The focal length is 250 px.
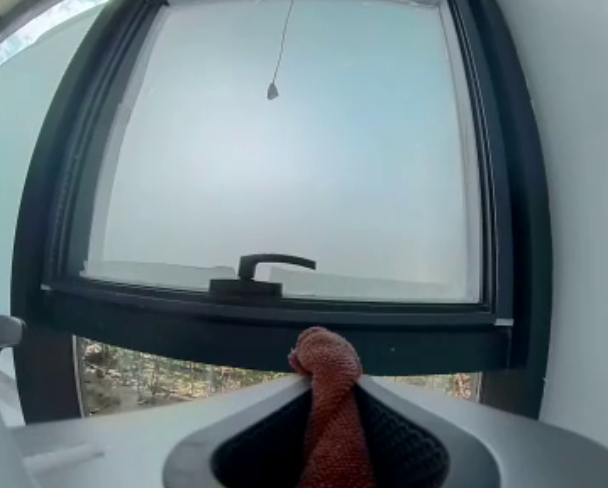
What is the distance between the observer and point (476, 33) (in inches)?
14.67

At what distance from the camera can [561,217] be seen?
264 millimetres

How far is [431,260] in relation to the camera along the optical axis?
1.353ft

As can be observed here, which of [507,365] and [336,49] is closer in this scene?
[507,365]

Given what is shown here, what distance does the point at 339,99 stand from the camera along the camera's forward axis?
46.8 cm

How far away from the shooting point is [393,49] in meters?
0.476

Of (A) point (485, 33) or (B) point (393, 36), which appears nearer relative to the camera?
(A) point (485, 33)

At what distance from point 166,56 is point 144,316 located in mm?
604

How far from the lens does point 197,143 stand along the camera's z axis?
0.485 metres

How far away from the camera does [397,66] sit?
0.469 m

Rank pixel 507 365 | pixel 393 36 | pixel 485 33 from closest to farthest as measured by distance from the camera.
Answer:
pixel 507 365 → pixel 485 33 → pixel 393 36

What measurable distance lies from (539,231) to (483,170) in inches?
5.45

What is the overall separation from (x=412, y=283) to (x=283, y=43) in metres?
0.585

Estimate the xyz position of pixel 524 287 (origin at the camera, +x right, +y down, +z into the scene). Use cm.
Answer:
(32.4, 6.3, 29.3)

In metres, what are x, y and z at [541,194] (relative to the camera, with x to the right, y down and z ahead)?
(0.362, -0.082, 0.293)

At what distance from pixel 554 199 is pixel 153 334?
662mm

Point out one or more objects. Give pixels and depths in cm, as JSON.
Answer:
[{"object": "cloth", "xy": [326, 482], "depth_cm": 7.7}, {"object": "black handle", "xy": [251, 266], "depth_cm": 40.5}]

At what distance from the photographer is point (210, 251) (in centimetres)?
45.1
